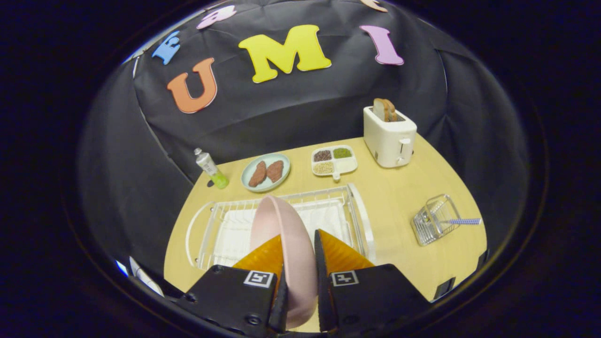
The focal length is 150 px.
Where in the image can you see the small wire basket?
[434,225]

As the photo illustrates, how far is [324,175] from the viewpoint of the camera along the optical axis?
0.51 m

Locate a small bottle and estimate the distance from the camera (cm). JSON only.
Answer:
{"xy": [211, 167], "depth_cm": 50.2}

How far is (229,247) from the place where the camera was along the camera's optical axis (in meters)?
0.35

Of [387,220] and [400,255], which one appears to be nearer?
[400,255]

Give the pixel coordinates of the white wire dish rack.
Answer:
[361, 211]

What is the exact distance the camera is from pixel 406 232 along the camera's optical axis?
0.893 feet

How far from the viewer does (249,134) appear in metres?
0.69

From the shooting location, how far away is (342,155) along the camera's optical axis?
563 millimetres

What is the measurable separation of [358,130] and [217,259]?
84.9 cm

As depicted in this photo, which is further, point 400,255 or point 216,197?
point 216,197

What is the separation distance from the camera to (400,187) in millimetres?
390

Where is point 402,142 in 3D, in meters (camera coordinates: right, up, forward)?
(0.285, 0.102, 0.368)

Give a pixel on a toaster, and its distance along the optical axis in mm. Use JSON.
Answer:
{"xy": [389, 136], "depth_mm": 375}

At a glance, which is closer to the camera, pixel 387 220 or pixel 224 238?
pixel 387 220

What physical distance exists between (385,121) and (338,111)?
0.915 ft

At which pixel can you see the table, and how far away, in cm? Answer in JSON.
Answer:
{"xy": [399, 188], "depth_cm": 38.8}

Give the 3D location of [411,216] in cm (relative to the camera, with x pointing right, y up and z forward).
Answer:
(27.6, -12.9, 30.5)

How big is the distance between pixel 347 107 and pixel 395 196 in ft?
1.61

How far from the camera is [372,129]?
468 mm

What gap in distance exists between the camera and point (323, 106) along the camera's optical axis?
614mm

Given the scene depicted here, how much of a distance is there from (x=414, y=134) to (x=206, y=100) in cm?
85.8
